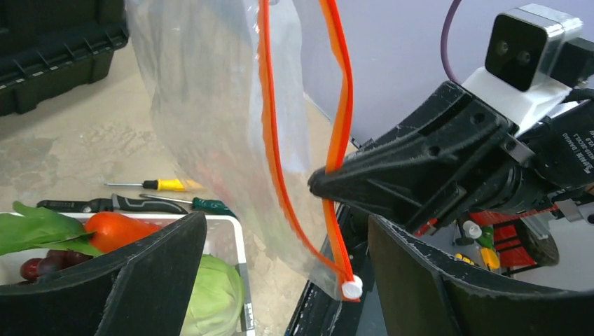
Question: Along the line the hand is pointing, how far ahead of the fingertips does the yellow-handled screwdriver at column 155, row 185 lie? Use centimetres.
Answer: About 19.7cm.

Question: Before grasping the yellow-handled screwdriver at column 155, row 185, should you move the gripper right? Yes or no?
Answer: no

